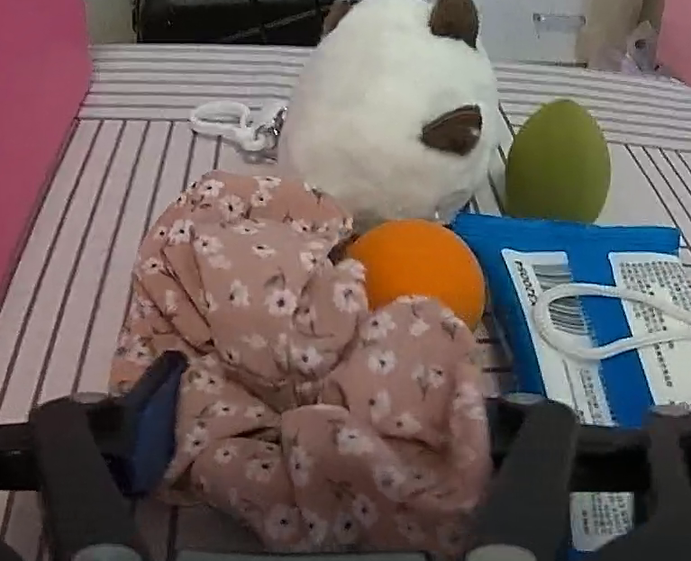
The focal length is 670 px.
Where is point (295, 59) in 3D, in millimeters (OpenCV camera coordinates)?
(-23, -106, 311)

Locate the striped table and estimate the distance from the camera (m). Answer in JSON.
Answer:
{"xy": [612, 107], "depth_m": 0.315}

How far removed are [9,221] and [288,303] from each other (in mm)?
116

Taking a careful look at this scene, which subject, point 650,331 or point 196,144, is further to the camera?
point 196,144

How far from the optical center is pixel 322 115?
192mm

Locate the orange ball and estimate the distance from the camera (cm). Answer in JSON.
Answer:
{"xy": [418, 269], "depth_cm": 16.2}

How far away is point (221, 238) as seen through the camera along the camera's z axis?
139 millimetres

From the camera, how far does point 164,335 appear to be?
0.449 feet

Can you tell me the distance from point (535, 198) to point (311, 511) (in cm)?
15.0

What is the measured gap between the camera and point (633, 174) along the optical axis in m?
0.27

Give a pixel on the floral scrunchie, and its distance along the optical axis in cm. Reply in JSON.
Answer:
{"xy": [296, 350], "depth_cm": 12.2}

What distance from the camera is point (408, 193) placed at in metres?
0.19

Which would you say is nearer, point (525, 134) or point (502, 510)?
point (502, 510)

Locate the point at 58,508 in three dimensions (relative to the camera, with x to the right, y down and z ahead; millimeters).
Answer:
(-33, 27, 70)

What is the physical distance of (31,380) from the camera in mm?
167

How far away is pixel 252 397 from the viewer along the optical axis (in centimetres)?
12.7

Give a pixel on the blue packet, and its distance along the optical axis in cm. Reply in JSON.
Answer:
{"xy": [594, 305], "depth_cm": 18.4}

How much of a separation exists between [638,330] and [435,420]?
0.10 meters

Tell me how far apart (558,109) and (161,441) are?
0.551 feet

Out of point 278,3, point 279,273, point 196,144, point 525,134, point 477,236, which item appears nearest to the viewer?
point 279,273

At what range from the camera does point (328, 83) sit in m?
0.19

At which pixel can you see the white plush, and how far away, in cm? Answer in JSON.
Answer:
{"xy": [395, 125], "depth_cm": 18.5}
